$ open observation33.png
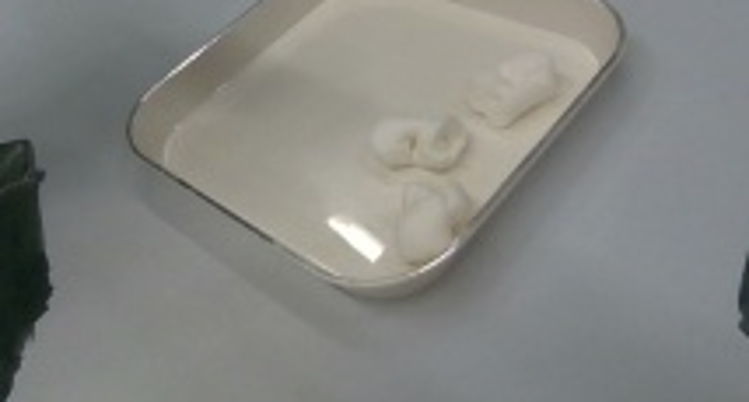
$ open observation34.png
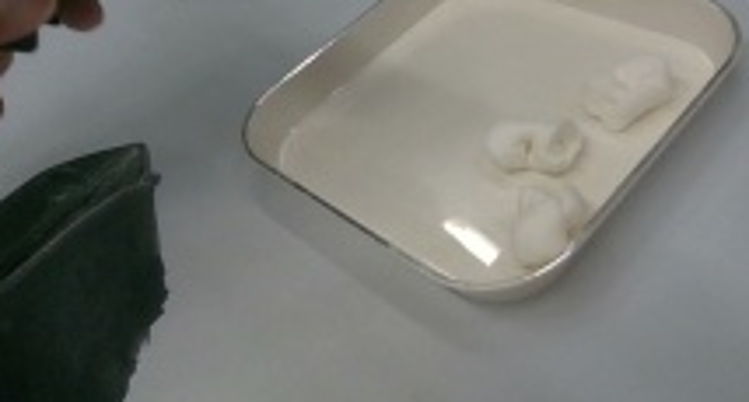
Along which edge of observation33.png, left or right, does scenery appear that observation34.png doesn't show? Right.
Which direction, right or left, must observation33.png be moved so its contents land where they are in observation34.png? Right.
